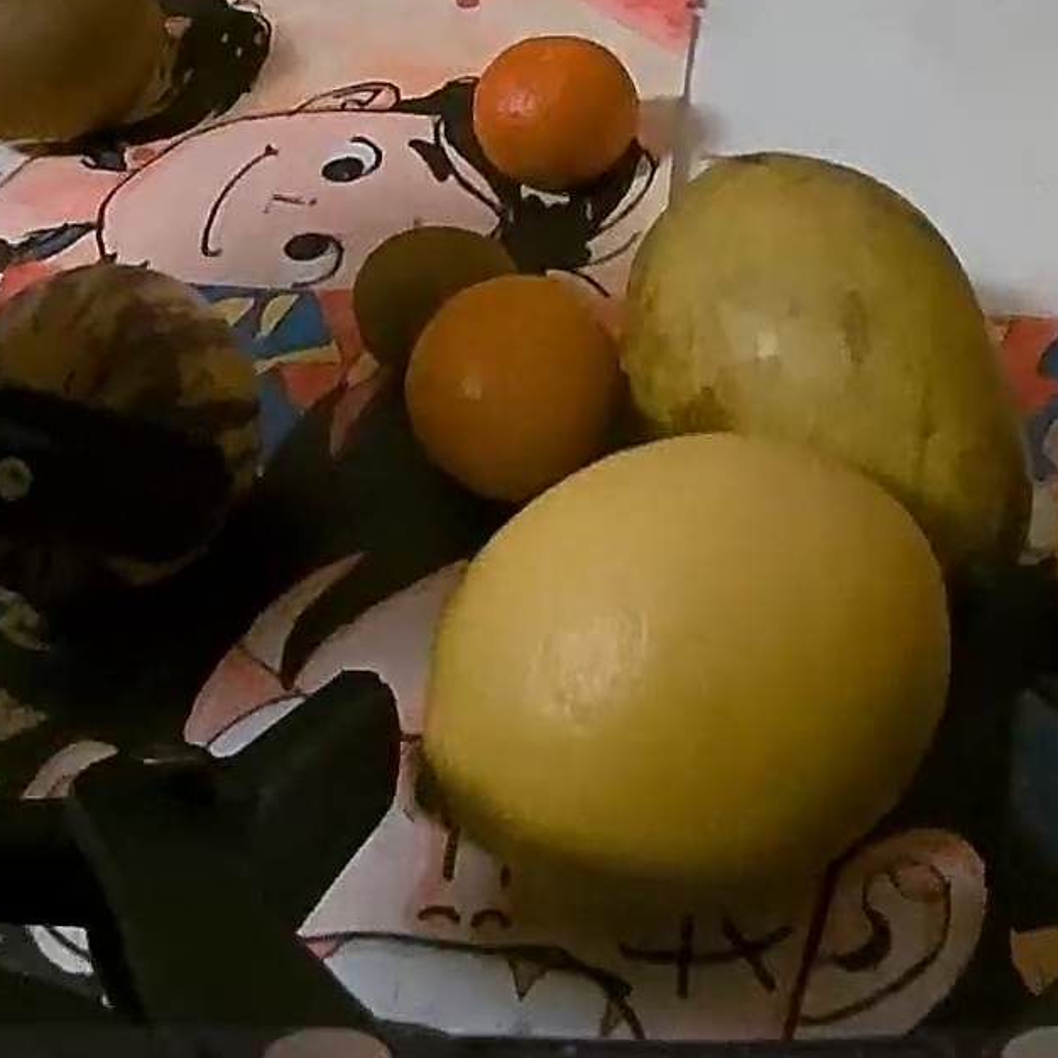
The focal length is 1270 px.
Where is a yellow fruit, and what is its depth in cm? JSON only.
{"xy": [688, 673], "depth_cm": 12.8}
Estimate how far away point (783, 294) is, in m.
0.167
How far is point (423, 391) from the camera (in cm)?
19.2
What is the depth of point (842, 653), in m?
0.130
